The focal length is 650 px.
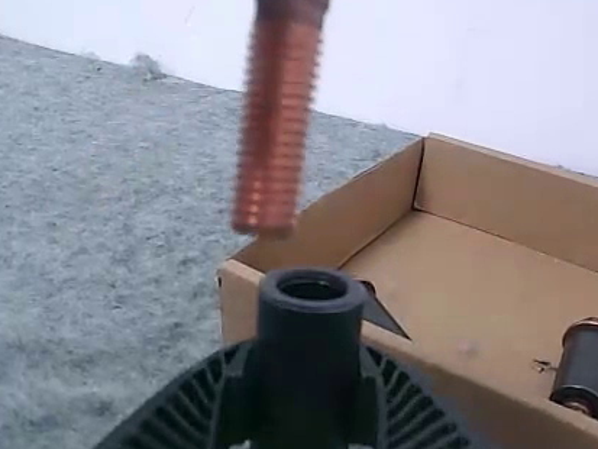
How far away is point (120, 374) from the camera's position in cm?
21.9

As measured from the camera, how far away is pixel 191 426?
0.318 feet

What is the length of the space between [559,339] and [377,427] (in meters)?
0.172

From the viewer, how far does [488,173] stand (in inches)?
11.81

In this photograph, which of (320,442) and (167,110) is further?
(167,110)

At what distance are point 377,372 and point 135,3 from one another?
1.581 feet

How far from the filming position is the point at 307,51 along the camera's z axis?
79 millimetres

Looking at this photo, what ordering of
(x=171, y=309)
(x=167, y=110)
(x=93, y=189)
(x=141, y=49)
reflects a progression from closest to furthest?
(x=171, y=309), (x=93, y=189), (x=167, y=110), (x=141, y=49)

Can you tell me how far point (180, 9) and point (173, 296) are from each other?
0.315 metres

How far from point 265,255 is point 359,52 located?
0.263 metres

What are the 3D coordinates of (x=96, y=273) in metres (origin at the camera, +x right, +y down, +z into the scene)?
(-0.083, 0.020, 0.274)

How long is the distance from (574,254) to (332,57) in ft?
0.786

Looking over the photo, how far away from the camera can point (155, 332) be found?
240 mm

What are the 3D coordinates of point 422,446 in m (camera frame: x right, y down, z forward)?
(0.017, 0.031, 0.091)

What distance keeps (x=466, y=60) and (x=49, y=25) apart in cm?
36.4

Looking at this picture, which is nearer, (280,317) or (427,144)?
(280,317)

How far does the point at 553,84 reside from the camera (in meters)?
0.399

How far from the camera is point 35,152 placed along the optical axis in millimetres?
386

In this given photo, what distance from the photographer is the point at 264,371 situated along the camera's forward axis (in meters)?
0.110

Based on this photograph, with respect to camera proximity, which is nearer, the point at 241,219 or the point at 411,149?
the point at 241,219

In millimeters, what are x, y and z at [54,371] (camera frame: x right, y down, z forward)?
(-79, 48, 218)

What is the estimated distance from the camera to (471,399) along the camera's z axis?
0.169 meters

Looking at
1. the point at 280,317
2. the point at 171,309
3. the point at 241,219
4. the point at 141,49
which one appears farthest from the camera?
the point at 141,49
